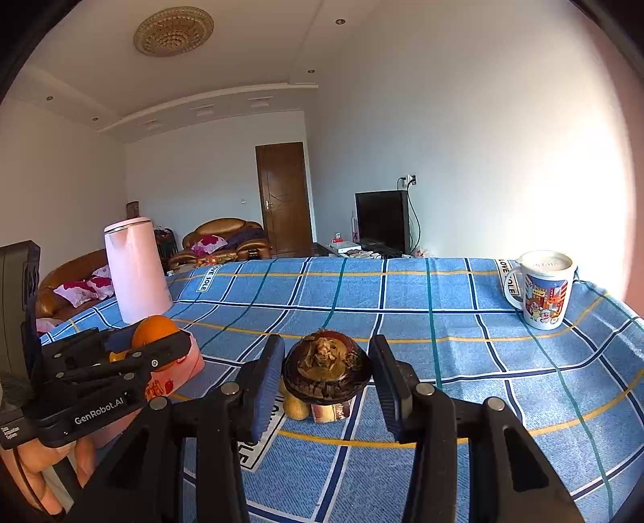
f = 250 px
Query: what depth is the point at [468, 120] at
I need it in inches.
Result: ~38.4 inches.
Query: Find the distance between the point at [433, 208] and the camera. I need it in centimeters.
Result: ~149.0 centimeters.
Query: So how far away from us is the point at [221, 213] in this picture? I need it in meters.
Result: ~3.973 meters.
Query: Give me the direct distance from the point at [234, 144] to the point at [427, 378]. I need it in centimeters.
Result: ~462.8 centimeters.
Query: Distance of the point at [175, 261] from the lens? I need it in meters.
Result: ~3.142 meters.
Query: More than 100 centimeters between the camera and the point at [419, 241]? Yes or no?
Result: Yes.
